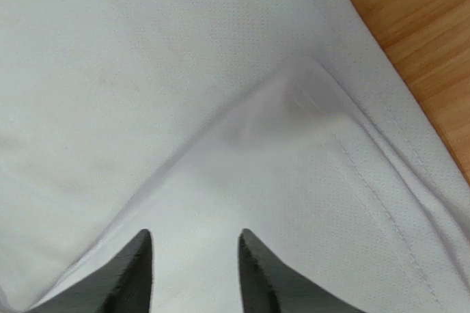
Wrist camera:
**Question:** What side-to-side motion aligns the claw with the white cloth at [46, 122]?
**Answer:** It comes to 0.086 m to the left.

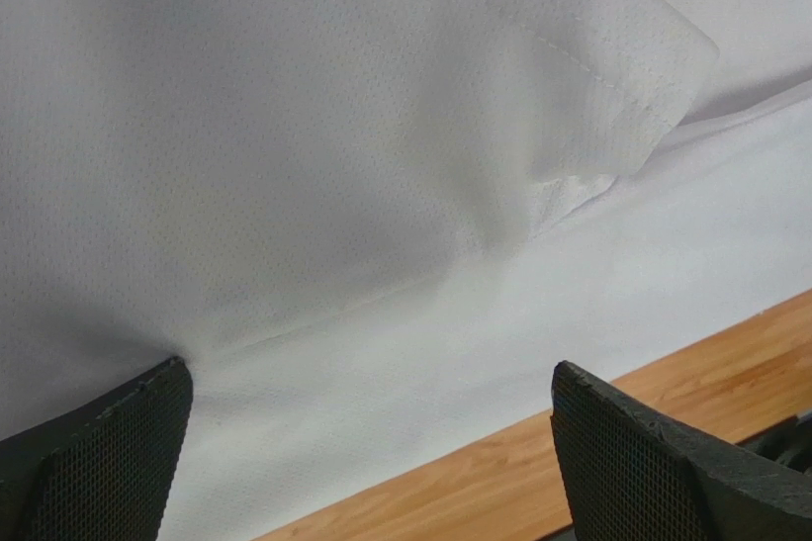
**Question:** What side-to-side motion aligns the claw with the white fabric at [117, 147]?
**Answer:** It comes to 0.046 m to the left.

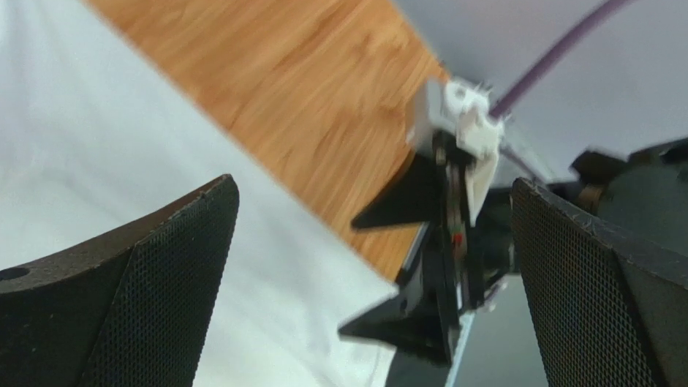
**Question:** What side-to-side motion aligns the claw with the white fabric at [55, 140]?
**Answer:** It comes to 0.243 m to the left.

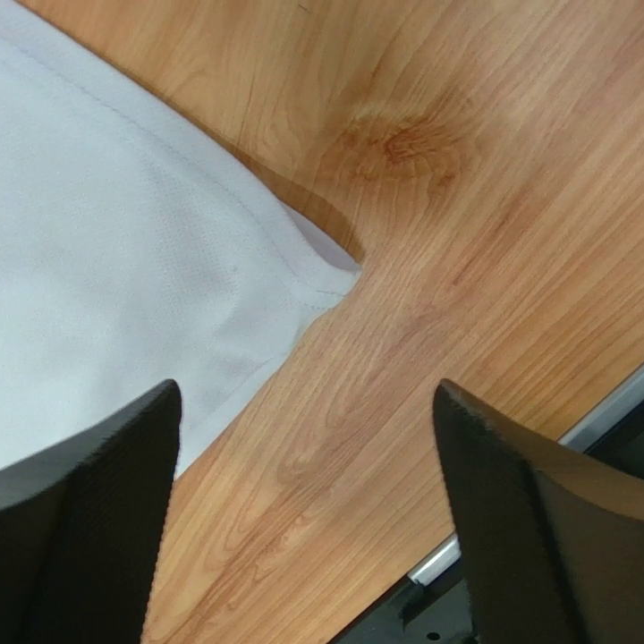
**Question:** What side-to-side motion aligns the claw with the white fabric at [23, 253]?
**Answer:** It comes to 0.108 m to the left.

